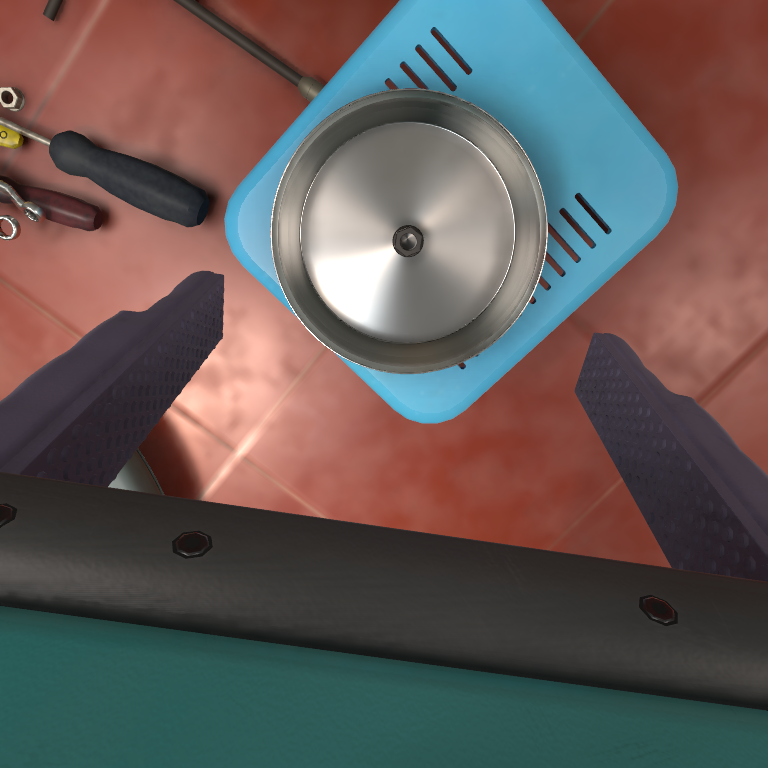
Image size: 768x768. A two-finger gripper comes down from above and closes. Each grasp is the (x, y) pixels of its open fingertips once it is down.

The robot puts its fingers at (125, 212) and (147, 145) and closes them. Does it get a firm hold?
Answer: Yes

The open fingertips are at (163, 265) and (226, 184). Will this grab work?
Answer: No

